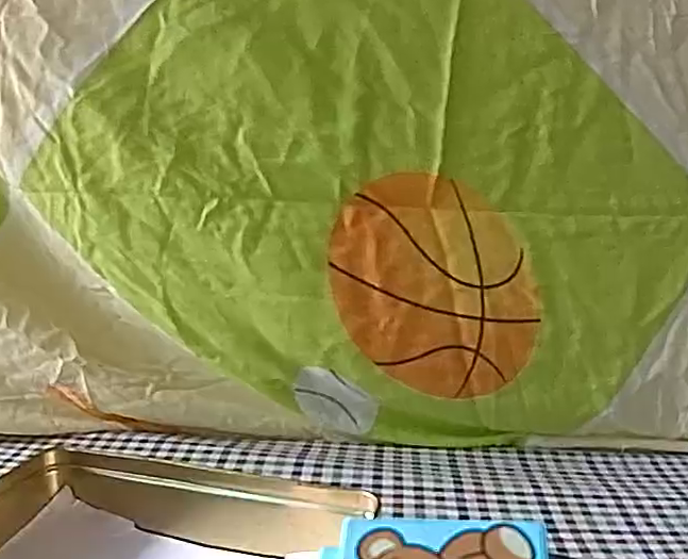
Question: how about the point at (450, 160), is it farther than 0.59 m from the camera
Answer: no

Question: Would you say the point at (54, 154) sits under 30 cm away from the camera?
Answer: no

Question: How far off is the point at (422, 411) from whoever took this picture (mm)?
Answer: 477 mm

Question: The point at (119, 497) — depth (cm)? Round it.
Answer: 34 cm

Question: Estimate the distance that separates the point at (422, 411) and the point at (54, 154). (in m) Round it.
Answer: 0.34 m

